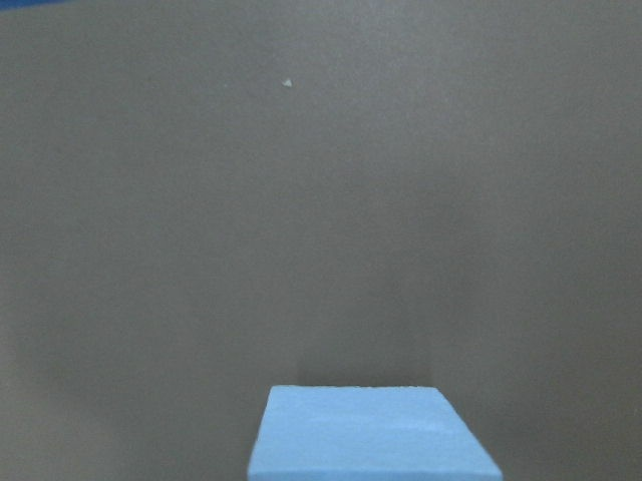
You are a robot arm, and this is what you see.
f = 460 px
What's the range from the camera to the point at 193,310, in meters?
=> Approximately 0.207 meters
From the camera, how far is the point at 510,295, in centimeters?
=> Approximately 20.1 centimeters
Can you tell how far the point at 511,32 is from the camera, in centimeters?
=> Approximately 20.1 centimeters
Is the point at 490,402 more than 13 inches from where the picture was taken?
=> No
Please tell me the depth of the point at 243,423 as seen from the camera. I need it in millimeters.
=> Approximately 206 millimeters
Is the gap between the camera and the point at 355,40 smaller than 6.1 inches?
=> No
